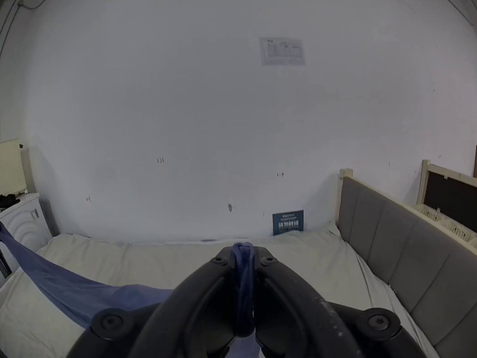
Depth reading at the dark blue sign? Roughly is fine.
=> 0.96 metres
